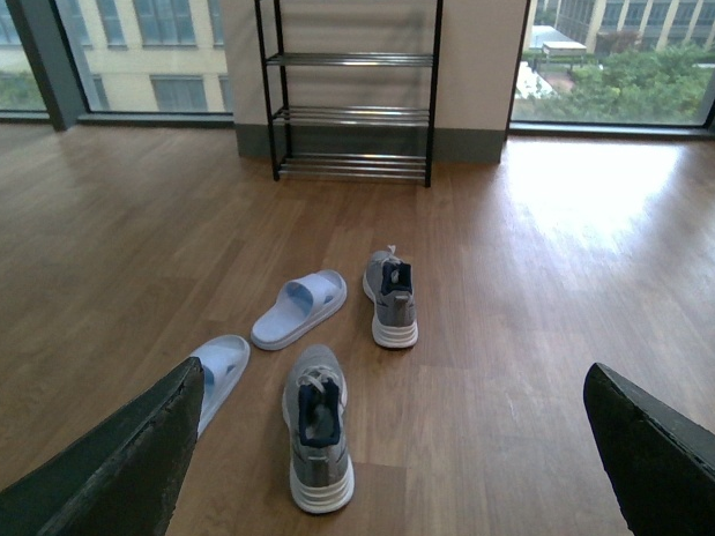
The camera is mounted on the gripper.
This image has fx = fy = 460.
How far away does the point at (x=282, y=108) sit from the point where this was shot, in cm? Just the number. 154.9
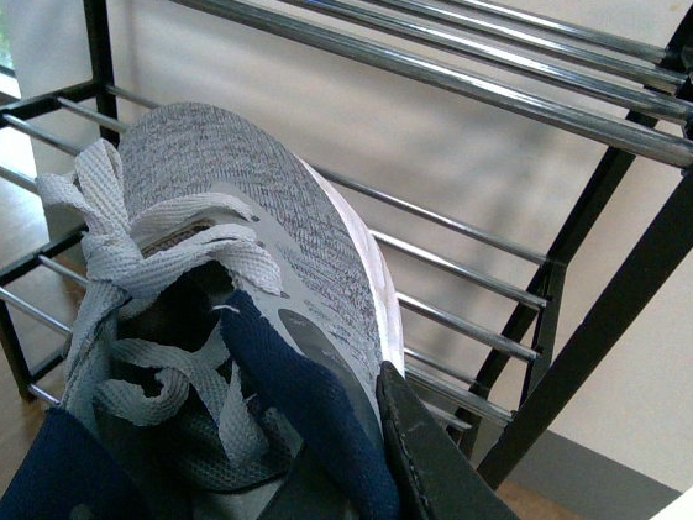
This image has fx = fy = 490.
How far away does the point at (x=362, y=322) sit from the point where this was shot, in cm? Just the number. 11.1
